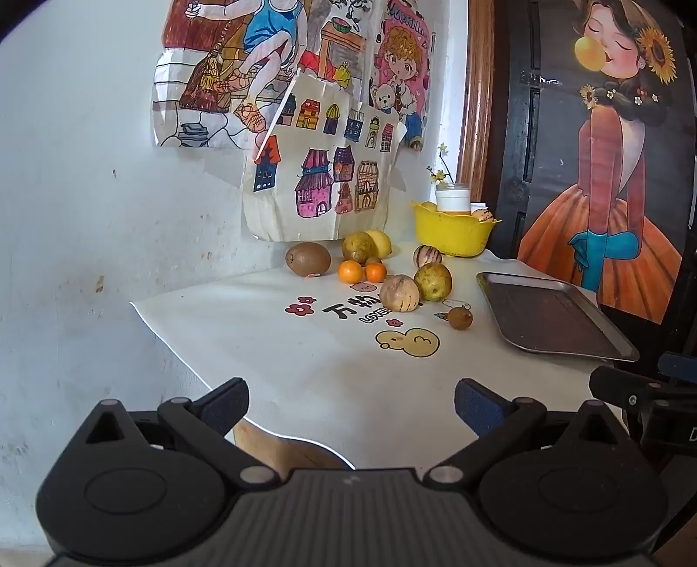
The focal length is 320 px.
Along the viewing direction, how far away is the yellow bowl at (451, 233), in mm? 646 millimeters.
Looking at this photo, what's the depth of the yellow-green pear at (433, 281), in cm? 40.0 centimeters.
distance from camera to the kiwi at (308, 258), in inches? 17.2 inches.
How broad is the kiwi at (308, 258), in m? 0.065 meters.
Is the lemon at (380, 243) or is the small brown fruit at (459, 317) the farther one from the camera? The lemon.
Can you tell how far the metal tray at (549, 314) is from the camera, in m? 0.422 meters.
